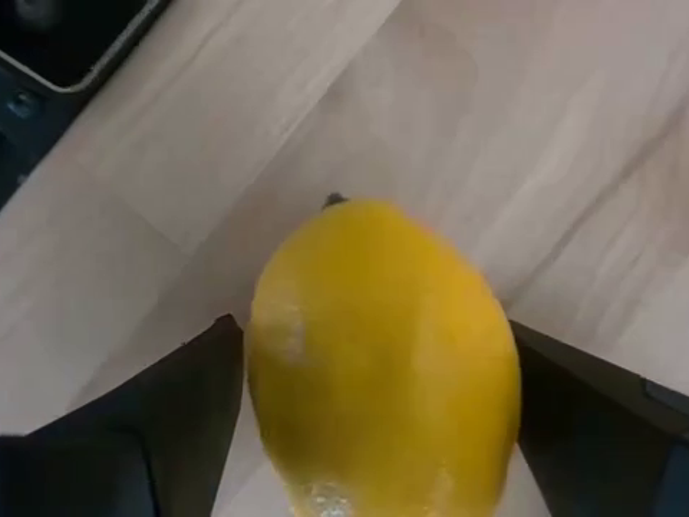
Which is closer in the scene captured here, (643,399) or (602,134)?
(643,399)

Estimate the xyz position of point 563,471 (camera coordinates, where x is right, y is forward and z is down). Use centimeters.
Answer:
(3.6, 7.8, 3.5)

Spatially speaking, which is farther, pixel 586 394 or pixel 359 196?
pixel 359 196

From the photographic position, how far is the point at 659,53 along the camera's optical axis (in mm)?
112

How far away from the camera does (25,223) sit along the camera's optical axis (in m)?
0.109

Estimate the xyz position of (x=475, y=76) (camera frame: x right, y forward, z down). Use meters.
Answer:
(0.031, 0.111, -0.043)

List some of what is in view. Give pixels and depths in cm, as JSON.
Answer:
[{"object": "yellow lemon", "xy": [376, 358], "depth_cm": 7.6}, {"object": "table", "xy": [582, 129], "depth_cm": 11.2}]

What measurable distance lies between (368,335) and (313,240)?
22mm

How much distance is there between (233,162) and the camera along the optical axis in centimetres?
11.0

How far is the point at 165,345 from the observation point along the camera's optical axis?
11.0cm

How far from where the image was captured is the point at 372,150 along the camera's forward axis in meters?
0.111

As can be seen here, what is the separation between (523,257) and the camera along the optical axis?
0.112 meters

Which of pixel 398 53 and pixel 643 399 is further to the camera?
pixel 398 53

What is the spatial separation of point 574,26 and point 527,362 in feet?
0.262

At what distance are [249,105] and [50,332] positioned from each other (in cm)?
7.3

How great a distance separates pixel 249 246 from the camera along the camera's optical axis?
11.0cm

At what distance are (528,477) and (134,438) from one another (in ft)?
0.311

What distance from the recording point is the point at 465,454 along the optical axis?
0.076m
